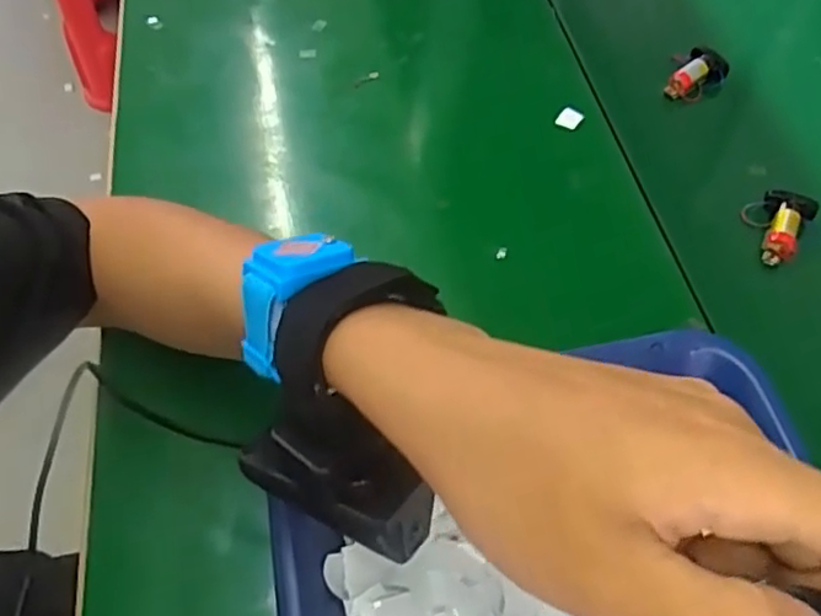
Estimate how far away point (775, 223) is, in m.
0.463
